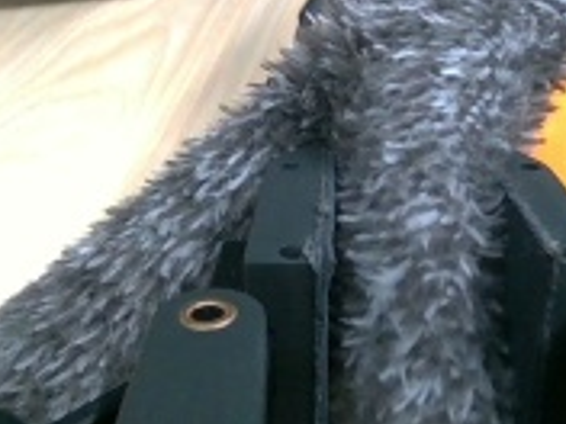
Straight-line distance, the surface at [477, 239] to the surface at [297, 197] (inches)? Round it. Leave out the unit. 1
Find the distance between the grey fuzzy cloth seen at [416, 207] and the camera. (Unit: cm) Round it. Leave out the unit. 9
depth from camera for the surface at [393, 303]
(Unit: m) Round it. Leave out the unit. 0.09
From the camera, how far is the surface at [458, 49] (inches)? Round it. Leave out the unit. 4
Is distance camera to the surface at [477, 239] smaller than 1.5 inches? Nope
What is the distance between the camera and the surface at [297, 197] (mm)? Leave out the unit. 91
